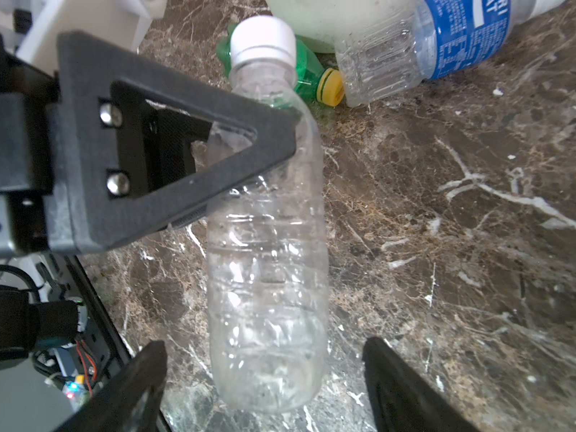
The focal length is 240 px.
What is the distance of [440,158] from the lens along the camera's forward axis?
233 mm

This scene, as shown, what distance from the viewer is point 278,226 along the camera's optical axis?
99 millimetres

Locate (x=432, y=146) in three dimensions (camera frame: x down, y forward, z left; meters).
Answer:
(-0.061, 0.238, -0.132)

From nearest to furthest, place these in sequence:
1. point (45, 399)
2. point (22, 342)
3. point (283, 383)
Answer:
1. point (283, 383)
2. point (22, 342)
3. point (45, 399)

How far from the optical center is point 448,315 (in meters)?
0.210

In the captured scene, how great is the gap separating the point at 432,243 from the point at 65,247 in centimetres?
24.8

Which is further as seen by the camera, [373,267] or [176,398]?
[176,398]

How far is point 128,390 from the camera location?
0.219 ft

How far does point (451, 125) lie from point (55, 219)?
0.287 meters

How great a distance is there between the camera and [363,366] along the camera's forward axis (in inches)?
8.77

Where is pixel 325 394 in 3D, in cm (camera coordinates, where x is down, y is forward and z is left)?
(15.4, 22.8, -3.4)

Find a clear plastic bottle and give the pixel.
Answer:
[267,262]

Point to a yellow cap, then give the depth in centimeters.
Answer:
(331, 88), 24.2 centimeters

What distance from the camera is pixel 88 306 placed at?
0.352 metres

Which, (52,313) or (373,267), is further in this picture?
(52,313)

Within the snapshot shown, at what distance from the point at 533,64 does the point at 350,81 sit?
0.488 ft

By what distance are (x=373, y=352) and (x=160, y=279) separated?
31.7 centimetres

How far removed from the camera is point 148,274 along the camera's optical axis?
0.332m

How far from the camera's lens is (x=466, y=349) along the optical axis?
0.202 metres
